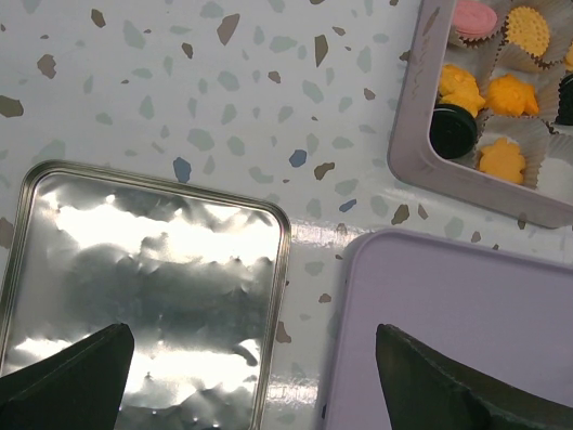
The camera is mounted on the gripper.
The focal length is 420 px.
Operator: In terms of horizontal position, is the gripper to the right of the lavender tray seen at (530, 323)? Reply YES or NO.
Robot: NO
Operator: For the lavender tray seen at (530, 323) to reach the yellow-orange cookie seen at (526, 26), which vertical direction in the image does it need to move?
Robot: Up
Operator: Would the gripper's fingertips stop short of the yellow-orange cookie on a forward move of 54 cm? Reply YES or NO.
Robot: NO
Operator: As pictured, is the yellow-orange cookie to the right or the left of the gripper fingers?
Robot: Right
